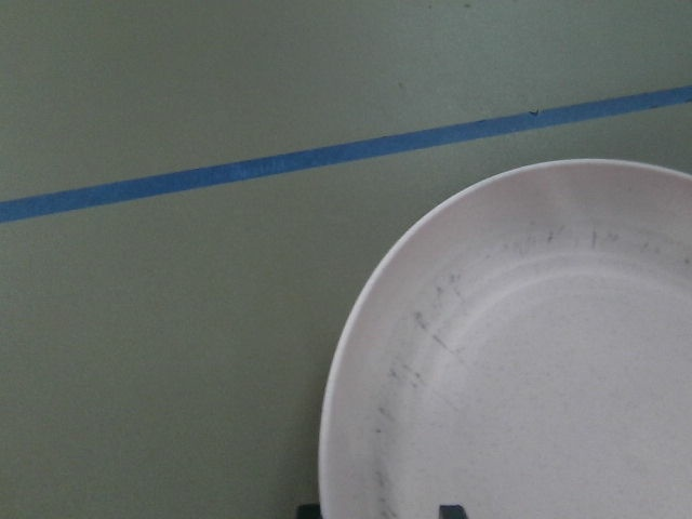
Okay, pixel [89, 76] versus pixel [495, 194]: which one's closer to the camera? Answer in JSON. -> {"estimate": "pixel [495, 194]"}
What's the depth to pixel [201, 56]? Answer in cm. Answer in JSON. -> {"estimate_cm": 24.6}
I'd like to know which is nearer the camera: pixel [683, 89] or pixel [621, 336]. Answer in JSON. -> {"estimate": "pixel [621, 336]"}
Could you estimate how far pixel [271, 262] is from the camera? Answer in cm. Answer in JSON. -> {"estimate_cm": 20.7}
